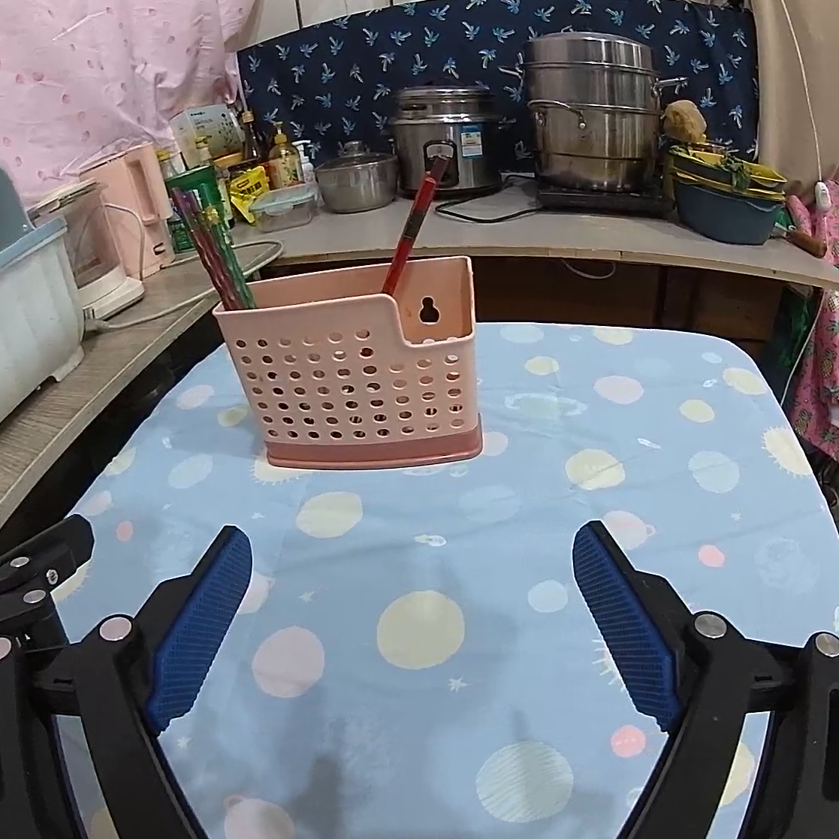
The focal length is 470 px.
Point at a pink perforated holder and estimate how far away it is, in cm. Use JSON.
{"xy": [354, 377], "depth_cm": 32.7}
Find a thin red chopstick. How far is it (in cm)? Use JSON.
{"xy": [416, 224], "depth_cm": 26.3}
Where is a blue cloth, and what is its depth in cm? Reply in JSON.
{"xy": [411, 703], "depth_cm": 21.9}
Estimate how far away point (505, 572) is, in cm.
28.0
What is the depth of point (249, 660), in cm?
24.6
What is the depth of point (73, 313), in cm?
44.5
